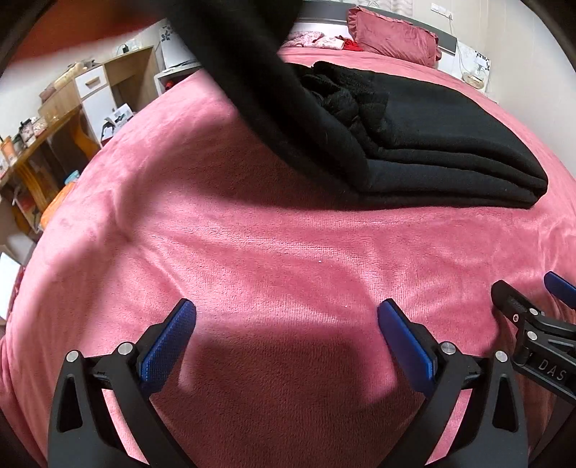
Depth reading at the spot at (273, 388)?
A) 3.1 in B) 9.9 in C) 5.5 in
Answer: A
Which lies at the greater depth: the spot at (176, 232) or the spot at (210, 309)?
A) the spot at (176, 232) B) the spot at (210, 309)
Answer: A
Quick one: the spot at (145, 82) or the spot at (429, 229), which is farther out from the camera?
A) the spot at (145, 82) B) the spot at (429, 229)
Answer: A
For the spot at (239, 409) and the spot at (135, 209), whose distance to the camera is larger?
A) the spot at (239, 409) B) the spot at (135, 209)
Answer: B
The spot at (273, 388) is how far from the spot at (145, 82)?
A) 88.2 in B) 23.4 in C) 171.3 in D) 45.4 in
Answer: A
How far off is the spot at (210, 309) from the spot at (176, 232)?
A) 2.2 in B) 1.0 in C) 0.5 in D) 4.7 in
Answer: A
